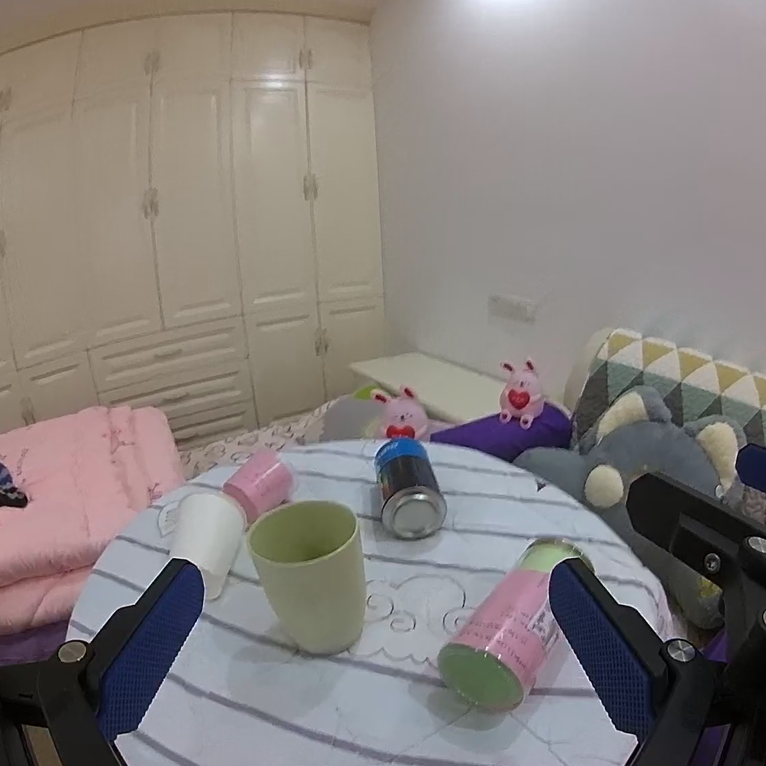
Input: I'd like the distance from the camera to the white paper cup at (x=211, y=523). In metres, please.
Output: I'd say 0.358 m.
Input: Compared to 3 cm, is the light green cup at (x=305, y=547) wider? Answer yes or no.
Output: Yes.
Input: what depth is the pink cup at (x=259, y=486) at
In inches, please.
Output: Looks like 17.3 in.
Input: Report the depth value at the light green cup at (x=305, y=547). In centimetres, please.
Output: The camera is 32.0 cm from the light green cup at (x=305, y=547).
